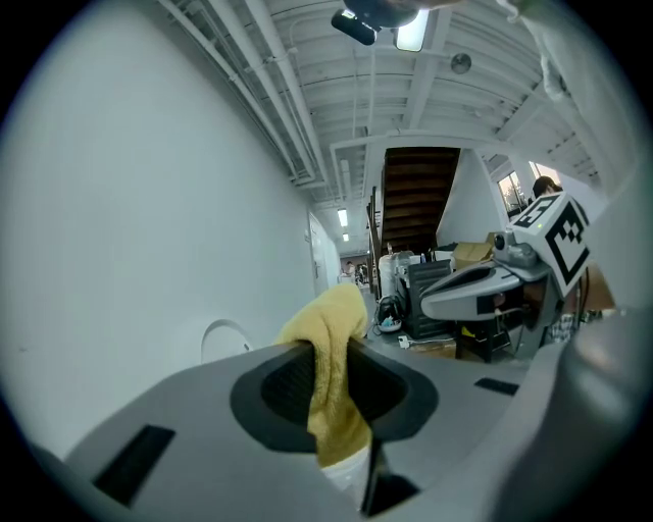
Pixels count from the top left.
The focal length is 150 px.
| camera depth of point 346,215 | 3.496 m |
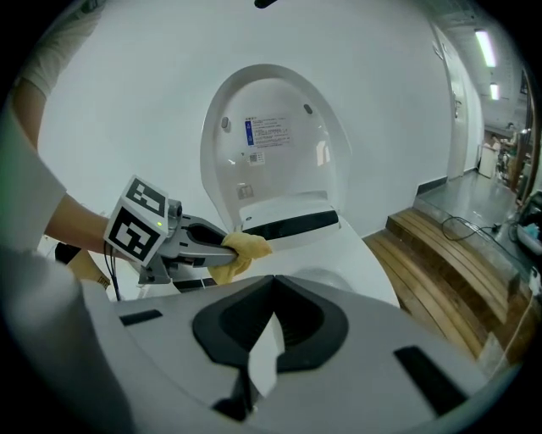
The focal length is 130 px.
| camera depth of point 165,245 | 0.129 m |
